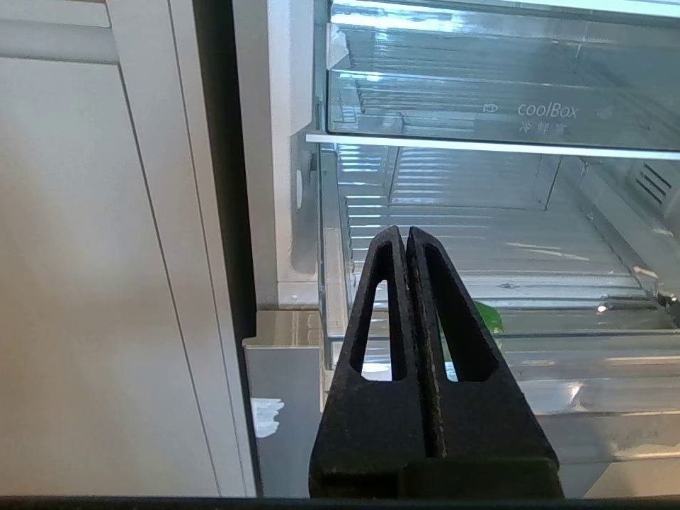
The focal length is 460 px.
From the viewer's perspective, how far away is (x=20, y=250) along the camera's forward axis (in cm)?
55.6

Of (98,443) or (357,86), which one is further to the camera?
(98,443)

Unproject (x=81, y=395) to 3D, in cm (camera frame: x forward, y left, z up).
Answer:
(73.5, 40.5, -22.1)

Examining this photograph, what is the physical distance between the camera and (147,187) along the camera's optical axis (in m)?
0.527

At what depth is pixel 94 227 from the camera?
549 mm

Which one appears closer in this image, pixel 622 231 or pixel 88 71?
pixel 88 71

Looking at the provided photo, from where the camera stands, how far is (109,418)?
782mm

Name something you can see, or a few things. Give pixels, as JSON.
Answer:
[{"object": "pulled-out fridge drawer", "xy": [618, 368]}]

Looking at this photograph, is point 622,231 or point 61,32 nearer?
point 61,32

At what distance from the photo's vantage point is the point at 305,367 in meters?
0.616

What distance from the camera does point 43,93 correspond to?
45.3 centimetres

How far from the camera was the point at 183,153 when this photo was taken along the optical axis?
0.506 meters

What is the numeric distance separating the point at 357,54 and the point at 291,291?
305mm

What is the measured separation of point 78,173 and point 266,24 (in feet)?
0.864

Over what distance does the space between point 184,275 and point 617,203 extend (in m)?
0.604

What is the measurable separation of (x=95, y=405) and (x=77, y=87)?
0.525 metres

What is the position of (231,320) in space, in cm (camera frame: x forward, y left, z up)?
(67.1, 15.5, -9.5)

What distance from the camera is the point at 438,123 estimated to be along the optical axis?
0.520m
